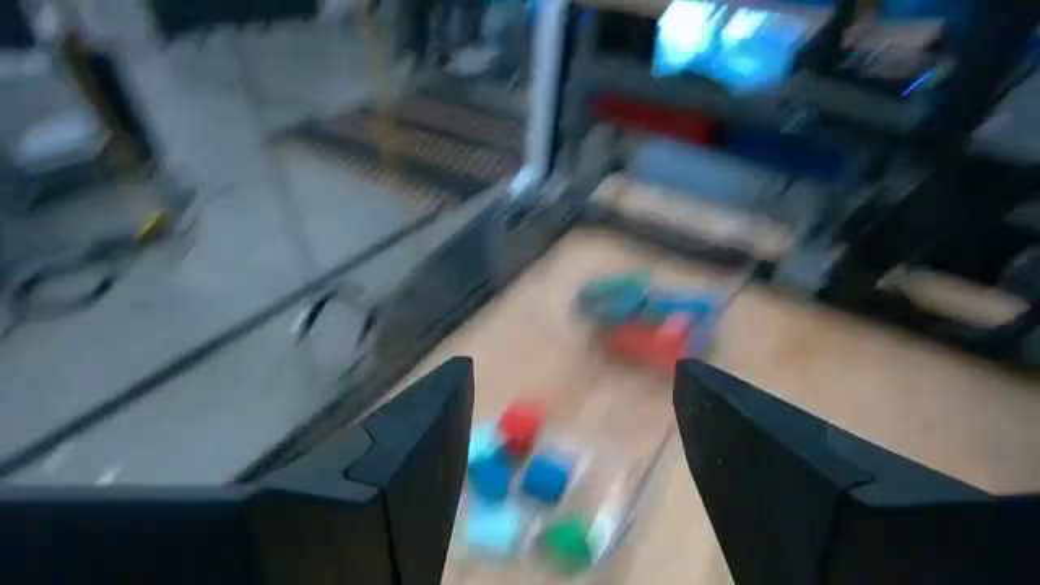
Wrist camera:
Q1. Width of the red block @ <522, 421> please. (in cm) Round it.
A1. 3 centimetres

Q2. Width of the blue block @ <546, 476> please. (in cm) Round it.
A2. 3 centimetres

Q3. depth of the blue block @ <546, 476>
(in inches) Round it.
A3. 16 inches

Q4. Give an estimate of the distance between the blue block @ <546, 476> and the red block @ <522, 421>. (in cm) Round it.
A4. 5 centimetres

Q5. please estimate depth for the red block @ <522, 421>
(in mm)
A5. 429 millimetres

